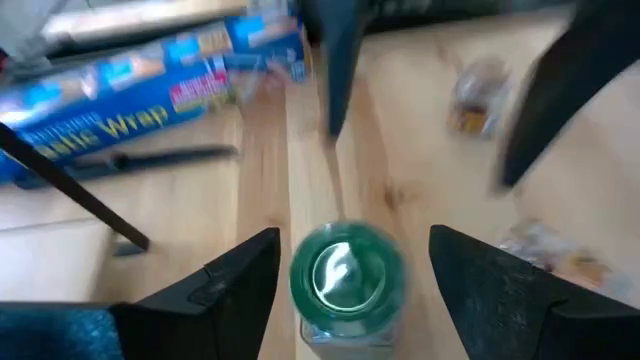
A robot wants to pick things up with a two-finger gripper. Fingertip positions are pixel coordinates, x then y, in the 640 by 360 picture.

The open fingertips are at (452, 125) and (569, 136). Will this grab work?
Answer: No

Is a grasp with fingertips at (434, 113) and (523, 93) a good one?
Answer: Yes

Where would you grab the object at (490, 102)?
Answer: [[426, 96], [531, 107]]

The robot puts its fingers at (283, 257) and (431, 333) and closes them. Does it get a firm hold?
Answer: Yes

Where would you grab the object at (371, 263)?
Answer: [[280, 305], [423, 284]]

